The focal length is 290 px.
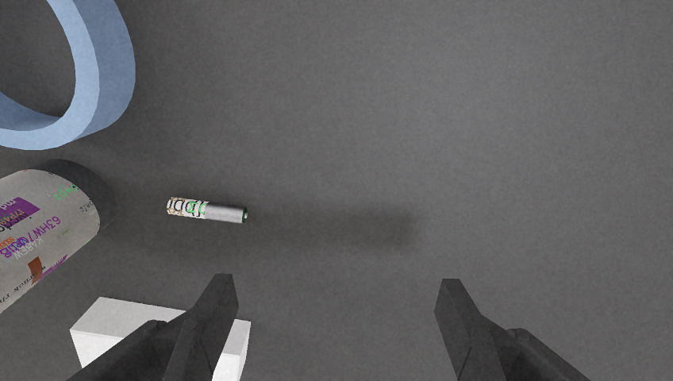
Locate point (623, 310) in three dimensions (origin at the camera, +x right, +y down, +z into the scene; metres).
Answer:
(0.218, 0.091, 0.217)

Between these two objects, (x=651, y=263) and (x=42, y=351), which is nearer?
(x=651, y=263)

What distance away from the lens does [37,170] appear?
5.92 inches

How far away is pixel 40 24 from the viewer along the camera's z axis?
0.431ft

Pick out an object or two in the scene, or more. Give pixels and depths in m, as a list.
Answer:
- battery (207, 210): 0.168 m

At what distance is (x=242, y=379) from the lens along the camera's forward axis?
0.886 ft

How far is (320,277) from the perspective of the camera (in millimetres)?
205

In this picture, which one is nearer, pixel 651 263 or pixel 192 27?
pixel 192 27

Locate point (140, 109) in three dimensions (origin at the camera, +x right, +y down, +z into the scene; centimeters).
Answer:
(-10.3, -4.3, 14.9)

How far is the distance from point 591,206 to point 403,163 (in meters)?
0.12

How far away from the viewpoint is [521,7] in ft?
0.41

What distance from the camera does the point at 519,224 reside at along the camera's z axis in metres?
0.18

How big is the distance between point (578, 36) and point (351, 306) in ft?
0.68

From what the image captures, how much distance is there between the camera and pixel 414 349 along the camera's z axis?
0.24 m

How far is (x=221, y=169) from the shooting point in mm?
165

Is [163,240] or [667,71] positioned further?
[163,240]

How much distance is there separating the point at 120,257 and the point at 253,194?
0.11 metres

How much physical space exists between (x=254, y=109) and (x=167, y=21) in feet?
0.17
